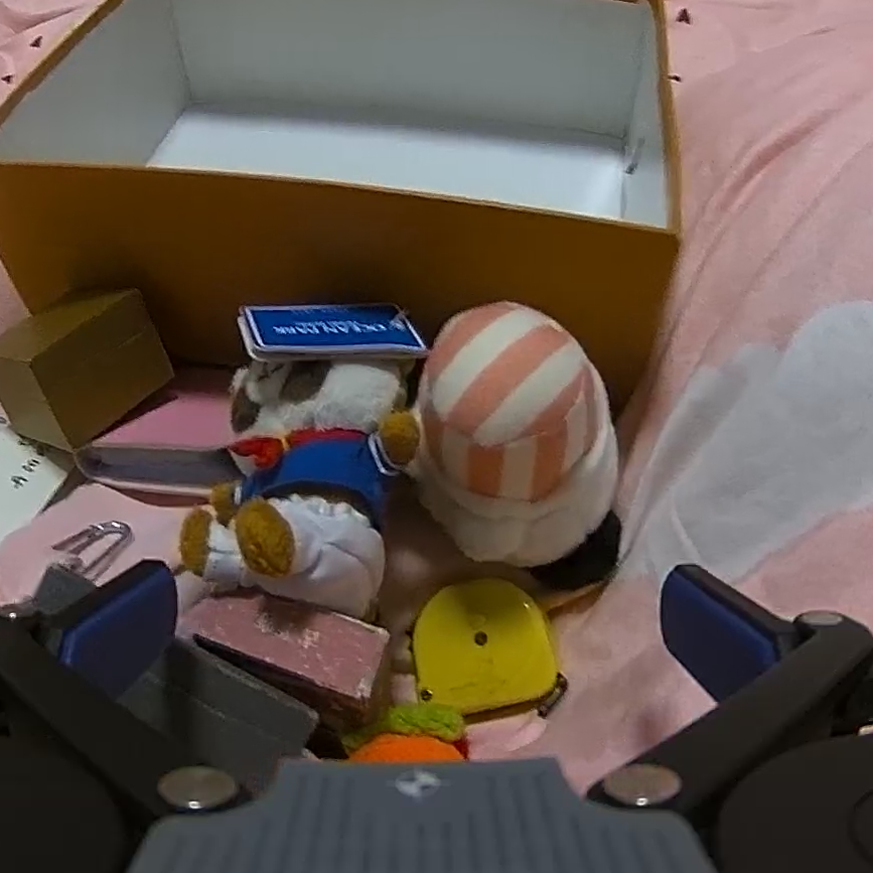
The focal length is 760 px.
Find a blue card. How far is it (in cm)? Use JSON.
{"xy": [329, 330], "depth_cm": 25.1}
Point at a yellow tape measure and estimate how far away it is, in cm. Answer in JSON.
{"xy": [485, 648], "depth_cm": 25.4}
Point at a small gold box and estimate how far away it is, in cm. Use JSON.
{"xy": [78, 366], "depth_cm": 26.8}
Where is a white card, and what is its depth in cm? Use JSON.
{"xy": [17, 482], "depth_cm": 28.1}
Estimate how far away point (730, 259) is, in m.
0.274
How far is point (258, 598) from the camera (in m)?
0.213
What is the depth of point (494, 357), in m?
0.211
